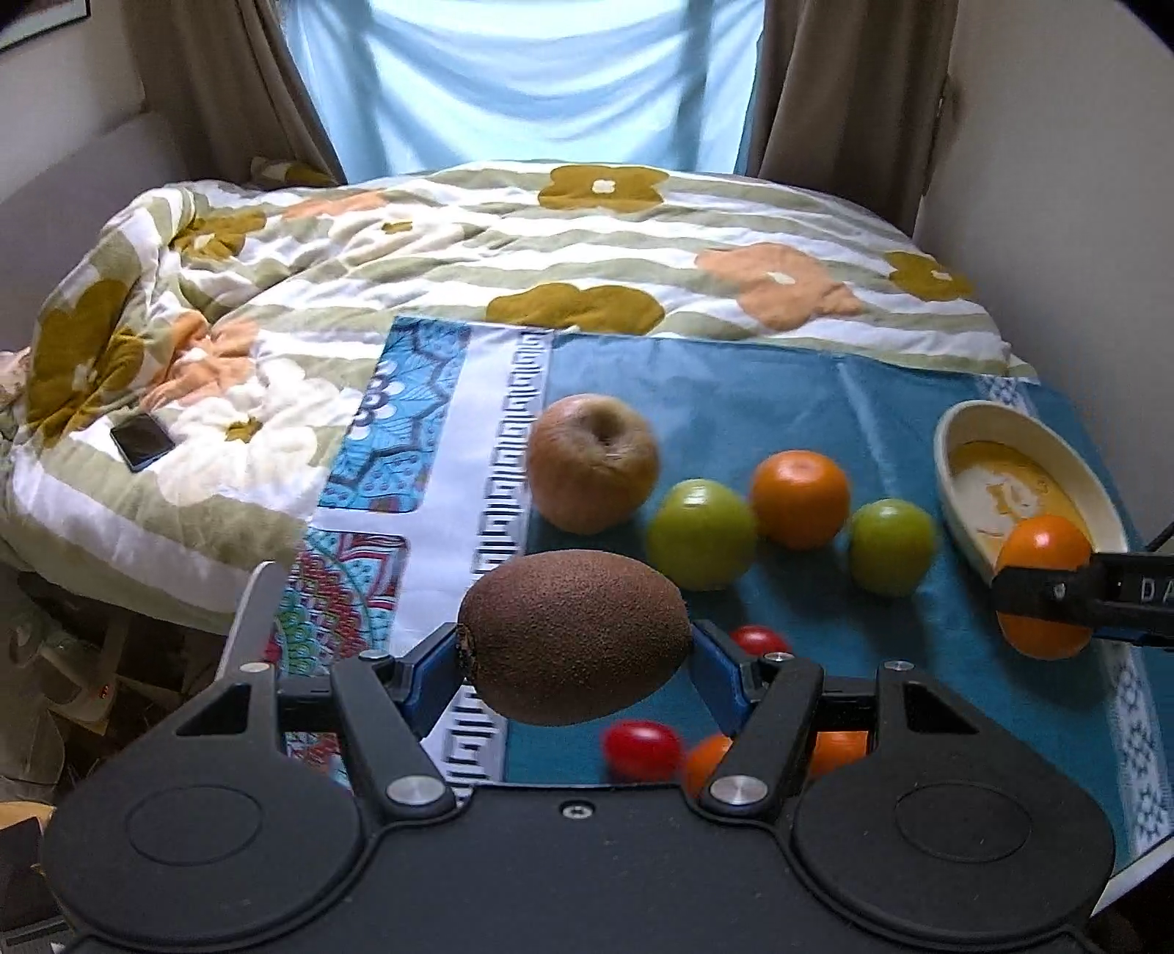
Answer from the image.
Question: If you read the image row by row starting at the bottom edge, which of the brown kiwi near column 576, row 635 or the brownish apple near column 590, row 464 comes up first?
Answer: the brown kiwi

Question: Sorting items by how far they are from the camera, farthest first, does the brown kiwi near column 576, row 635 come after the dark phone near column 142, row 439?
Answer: yes

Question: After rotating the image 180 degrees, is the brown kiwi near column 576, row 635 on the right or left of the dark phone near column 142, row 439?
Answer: left

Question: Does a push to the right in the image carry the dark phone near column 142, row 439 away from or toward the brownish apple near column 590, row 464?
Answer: toward

